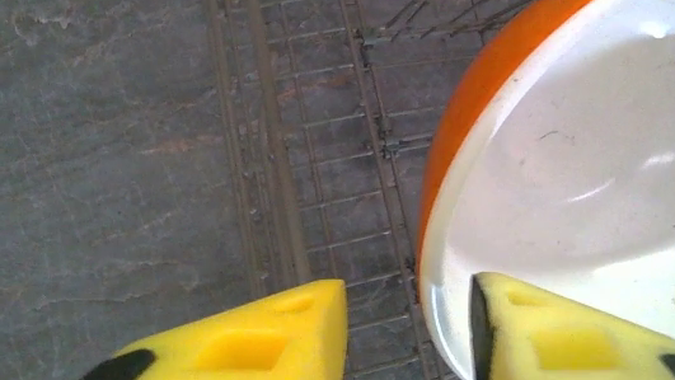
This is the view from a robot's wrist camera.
fingertip-to-bowl at x=636, y=141 lateral offset - right by 6.5 centimetres
remaining stroke from the jaw tips to the bowl at x=636, y=141 - 5.6 centimetres
